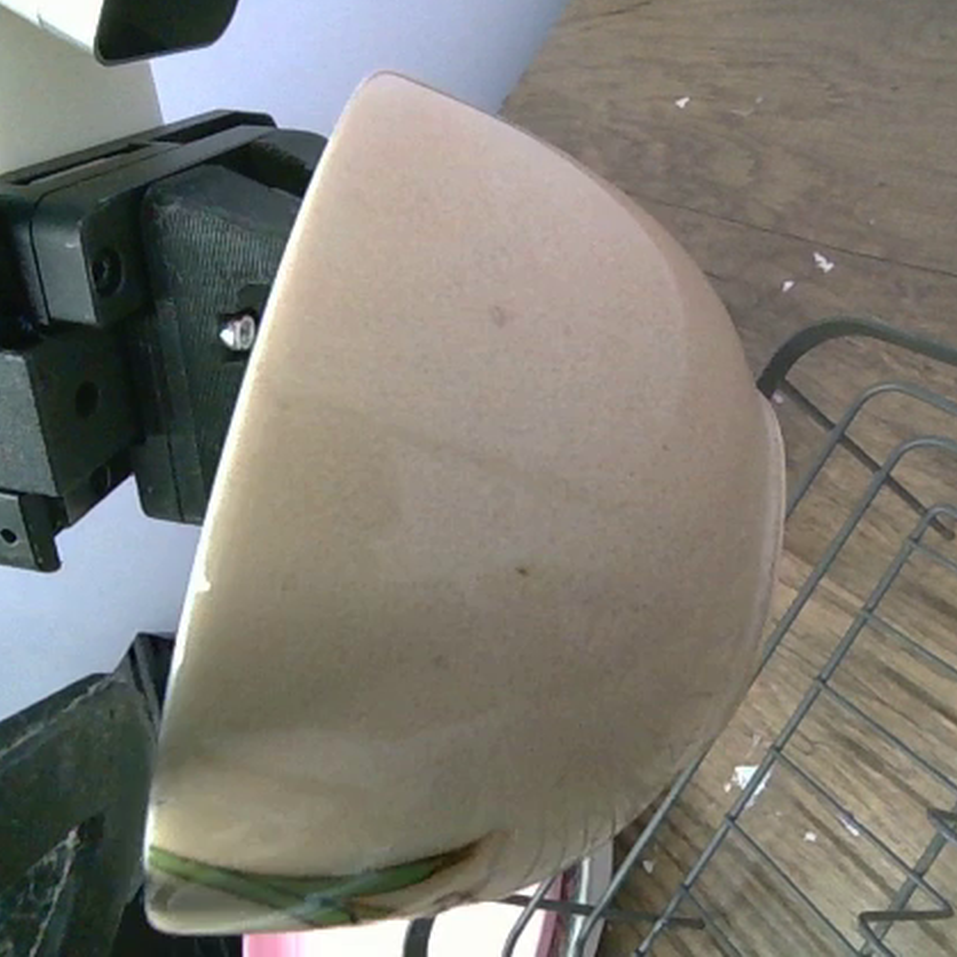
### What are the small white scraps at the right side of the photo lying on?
The brown wood-grain surface

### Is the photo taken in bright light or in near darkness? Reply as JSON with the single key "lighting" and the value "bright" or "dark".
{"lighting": "bright"}

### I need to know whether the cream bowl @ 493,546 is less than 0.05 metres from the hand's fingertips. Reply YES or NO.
YES

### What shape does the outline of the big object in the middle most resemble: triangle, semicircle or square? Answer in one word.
Semicircle

